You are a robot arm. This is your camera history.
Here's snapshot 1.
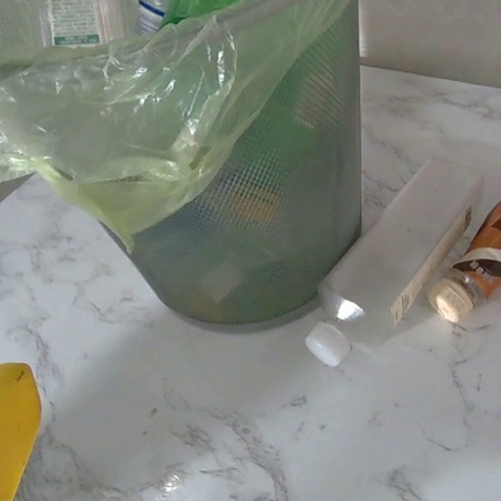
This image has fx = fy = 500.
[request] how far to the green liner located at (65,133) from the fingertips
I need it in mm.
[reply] 188
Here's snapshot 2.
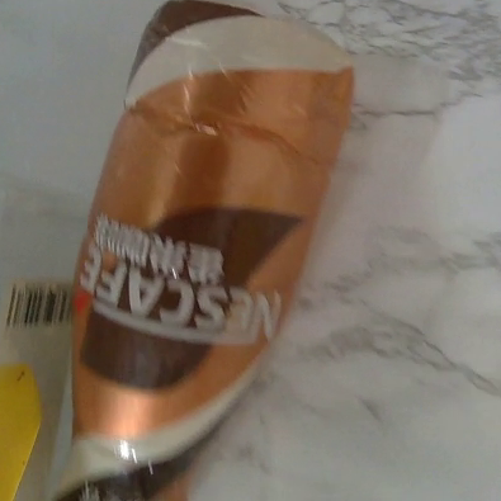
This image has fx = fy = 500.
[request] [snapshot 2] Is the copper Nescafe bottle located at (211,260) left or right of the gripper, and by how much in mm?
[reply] 16 to the left
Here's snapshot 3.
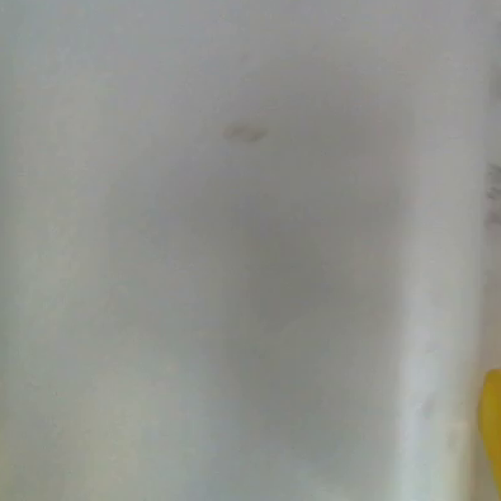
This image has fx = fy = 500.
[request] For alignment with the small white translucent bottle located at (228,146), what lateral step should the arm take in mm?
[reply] 9 to the left
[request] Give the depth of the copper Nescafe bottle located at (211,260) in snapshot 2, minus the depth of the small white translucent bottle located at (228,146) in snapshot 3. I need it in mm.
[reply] 25
